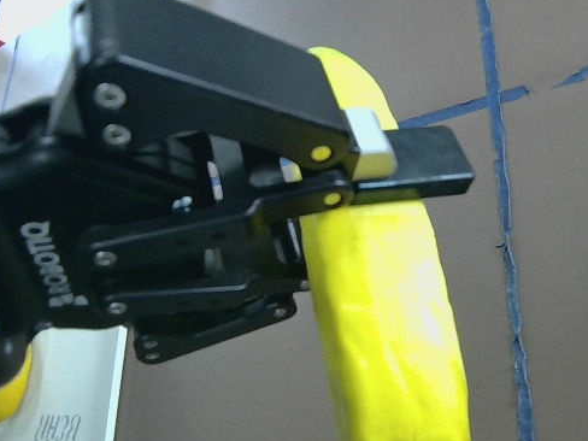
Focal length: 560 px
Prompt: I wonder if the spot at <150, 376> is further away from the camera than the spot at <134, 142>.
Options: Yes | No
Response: Yes

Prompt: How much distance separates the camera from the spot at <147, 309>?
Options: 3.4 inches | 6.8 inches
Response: 6.8 inches

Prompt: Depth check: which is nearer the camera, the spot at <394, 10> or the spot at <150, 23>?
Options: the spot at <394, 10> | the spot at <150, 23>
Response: the spot at <150, 23>

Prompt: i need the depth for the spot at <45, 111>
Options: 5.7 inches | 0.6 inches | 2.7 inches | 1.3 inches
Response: 5.7 inches

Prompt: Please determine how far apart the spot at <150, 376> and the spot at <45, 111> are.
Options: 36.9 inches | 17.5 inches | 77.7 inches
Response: 17.5 inches

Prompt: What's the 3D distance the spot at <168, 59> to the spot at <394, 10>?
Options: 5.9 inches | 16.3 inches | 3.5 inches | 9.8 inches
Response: 16.3 inches

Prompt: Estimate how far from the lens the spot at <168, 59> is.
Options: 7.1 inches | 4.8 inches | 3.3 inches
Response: 4.8 inches

